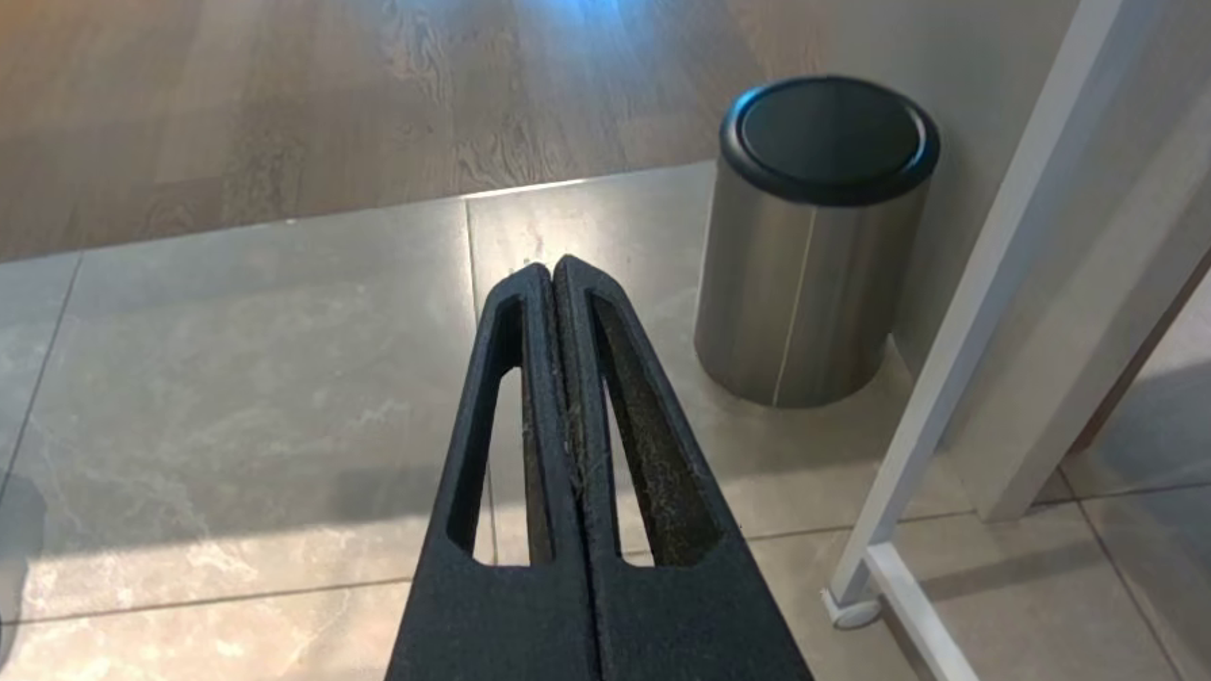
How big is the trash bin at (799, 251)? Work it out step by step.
Real size ≈ 36.3 cm
Endpoints: (757, 402), (848, 77)
Apparent size = √((848 − 757)² + (402 − 77)²) = 337 px
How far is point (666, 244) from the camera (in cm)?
117.4
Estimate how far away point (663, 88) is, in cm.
140.3
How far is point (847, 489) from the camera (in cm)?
91.2
